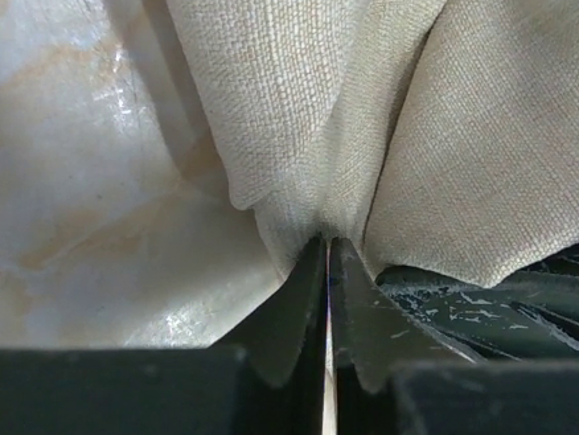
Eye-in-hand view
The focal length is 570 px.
The cloth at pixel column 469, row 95 is positioned to the gripper's right.
The cloth lies ahead of the gripper tips, along the gripper axis, by 2.1 cm.
